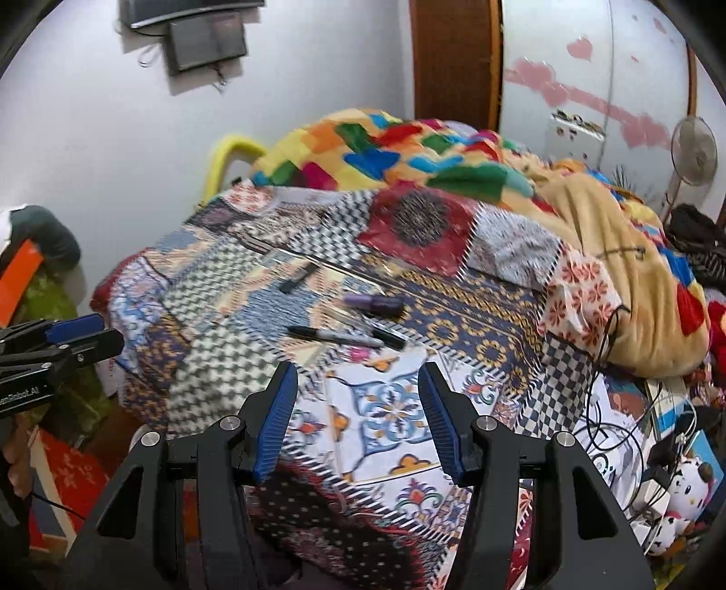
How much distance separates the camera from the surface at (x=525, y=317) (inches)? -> 14.3
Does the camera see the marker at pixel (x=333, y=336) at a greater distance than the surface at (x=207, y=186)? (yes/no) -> no
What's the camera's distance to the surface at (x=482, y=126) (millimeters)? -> 2022
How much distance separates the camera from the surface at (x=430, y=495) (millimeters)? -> 221
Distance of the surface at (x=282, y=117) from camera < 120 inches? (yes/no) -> yes
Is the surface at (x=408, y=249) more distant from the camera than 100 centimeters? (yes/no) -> no
